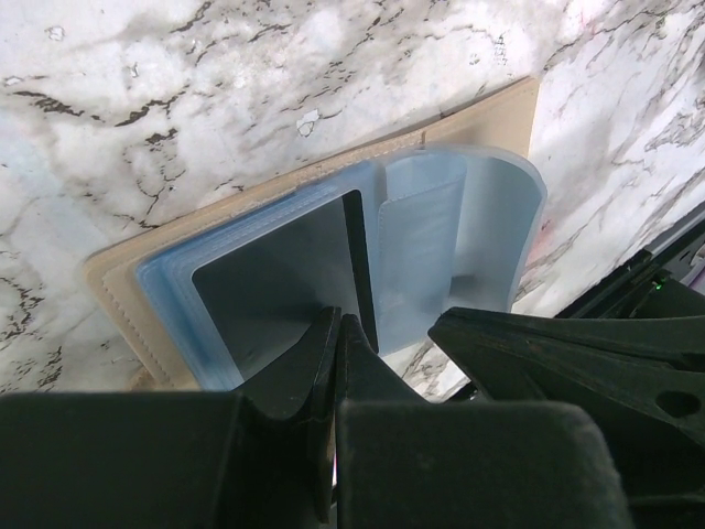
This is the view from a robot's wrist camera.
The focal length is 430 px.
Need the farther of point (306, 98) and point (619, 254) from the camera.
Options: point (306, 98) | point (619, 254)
point (619, 254)
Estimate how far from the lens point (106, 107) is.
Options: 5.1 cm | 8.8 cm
8.8 cm
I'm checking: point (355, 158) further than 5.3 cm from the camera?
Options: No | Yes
Yes
